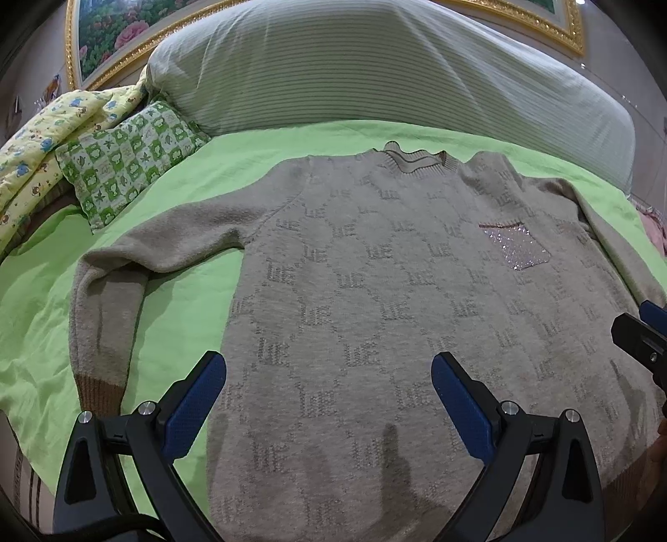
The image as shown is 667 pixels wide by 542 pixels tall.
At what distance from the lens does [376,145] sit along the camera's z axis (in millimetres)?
461

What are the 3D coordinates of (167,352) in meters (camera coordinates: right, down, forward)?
(-0.162, 0.072, 0.208)

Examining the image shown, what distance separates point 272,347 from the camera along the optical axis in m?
0.195

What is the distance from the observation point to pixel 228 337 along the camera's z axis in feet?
0.637

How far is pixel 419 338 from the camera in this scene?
201 mm

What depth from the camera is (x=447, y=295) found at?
0.764 ft

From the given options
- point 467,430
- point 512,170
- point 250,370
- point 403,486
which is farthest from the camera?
point 512,170

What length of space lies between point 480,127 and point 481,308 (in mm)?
519

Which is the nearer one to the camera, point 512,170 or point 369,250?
point 369,250

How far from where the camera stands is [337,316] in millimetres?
223

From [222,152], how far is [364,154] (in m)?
0.323

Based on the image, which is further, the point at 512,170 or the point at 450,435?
the point at 512,170

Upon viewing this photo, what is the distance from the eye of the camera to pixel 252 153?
0.503 m

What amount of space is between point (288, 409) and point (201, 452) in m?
0.084

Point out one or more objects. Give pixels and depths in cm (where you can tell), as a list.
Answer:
- green sheet [179, 300]: 25.3 cm
- yellow printed quilt [38, 167]
- sparkly chest pocket [513, 246]: 28.4 cm
- large striped pillow [375, 71]: 39.7 cm
- green checked cushion [125, 163]: 38.5 cm
- beige knit sweater [375, 292]: 24.0 cm

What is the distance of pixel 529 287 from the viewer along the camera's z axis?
23.7cm

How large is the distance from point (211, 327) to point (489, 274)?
0.302 m

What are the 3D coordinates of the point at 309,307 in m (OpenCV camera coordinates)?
(-0.020, 0.026, 0.230)
